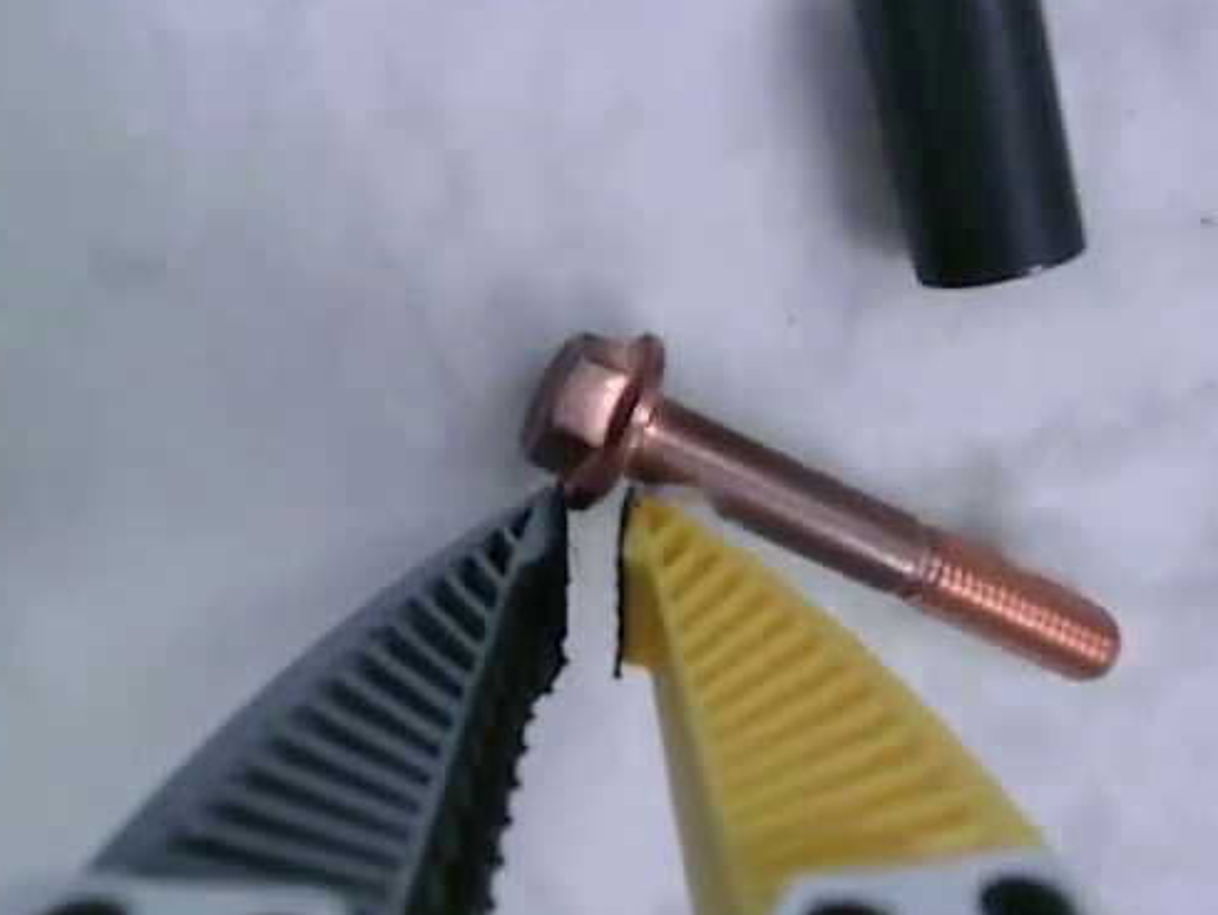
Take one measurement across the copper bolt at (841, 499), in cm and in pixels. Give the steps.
True span ≈ 6.7 cm
Edges: (538, 387), (1037, 572)
Span in the image = √((1037 - 538)² + (572 - 387)²) = 532 px
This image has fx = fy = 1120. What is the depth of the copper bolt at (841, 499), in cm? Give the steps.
Distance from the camera = focal length × true span / span in the image = 1120 × 6.7 / 532 = 14.1 cm
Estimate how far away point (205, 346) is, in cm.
13.1
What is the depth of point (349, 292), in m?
0.131
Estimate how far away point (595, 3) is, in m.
0.126
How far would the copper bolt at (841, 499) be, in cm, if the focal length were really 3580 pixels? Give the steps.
Distance from the camera = focal length × true span / span in the image = 3580 × 6.7 / 532 = 45.1 cm
